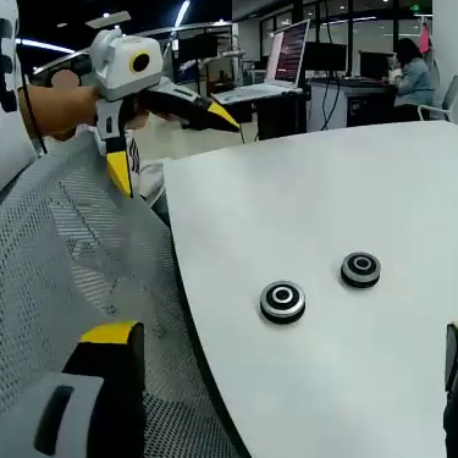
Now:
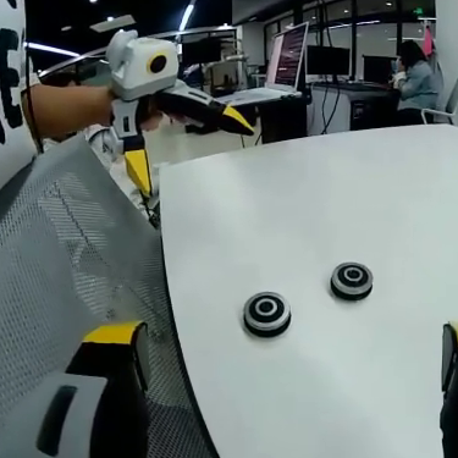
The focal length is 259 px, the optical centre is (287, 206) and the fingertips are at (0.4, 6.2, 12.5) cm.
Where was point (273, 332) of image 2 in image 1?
[289, 319]
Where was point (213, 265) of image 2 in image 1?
[225, 257]
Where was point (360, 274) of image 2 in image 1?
[369, 263]
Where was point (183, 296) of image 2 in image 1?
[197, 287]
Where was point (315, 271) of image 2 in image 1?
[324, 261]
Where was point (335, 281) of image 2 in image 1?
[345, 269]
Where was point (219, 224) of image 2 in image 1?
[227, 217]
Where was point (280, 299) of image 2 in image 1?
[295, 288]
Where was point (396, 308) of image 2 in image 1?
[402, 298]
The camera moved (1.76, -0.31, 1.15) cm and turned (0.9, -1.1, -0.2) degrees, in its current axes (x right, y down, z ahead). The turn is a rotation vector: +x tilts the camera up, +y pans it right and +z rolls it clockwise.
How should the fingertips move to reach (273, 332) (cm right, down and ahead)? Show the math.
In image 1: (289, 319)
Lens distortion: significant, but it mostly cancels in the depth
Without the rotation = (289, 319) rotated by (-0.9, 1.1, 0.2) degrees = (294, 324)
Parallax in x = 294 - 273 = 21 px
Pixels from centre = 294 - 287 = 7 px
Depth = (focal length * move right - pixels from centre * move ahead) / parallax = (259 * 1.76 - 7 * 1.15) / 21 = (455.84 - 8.05) / 21 = 447.79 / 21 = 21.3 cm
Right of the camera ~ -1.2 cm
Down from the camera ~ 11.3 cm
Offset = (right, down, depth) - fingertips = (-1.2, 11.3, 21.3) - (0.4, 6.2, 12.5) = (-1.6, 5.1, 8.8) cm
Would closing now pinch that exact spot? no
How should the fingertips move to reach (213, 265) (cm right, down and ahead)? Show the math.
In image 1: (225, 257)
Lens distortion: too large to triangulate
Depth ~ 29.2 cm
Right of the camera ~ -8.8 cm
Down from the camera ~ 7.0 cm
Offset = (right, down, depth) - fingertips = (-8.8, 7.0, 29.2) - (0.4, 6.2, 12.5) = (-9.2, 0.8, 16.7) cm
Would closing now pinch that exact spot? no
